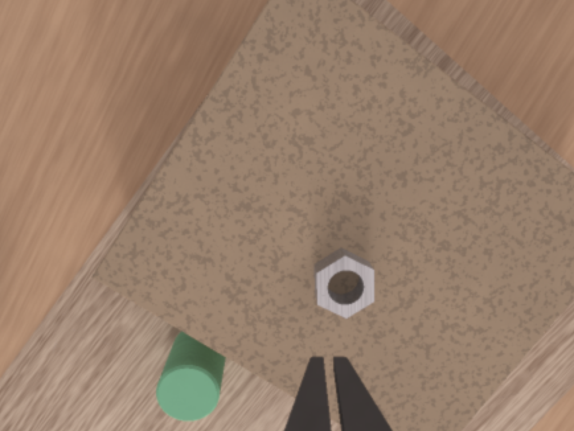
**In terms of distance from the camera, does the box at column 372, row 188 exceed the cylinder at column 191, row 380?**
no

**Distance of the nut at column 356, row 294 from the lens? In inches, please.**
Depth: 9.3 inches.

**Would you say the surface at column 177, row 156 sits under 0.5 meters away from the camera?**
yes

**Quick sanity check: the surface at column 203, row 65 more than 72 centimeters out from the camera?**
no

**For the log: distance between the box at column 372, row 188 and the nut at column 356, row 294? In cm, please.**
My estimate is 4.9 centimeters.

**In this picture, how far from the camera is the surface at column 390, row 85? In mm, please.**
It's 225 millimeters away.

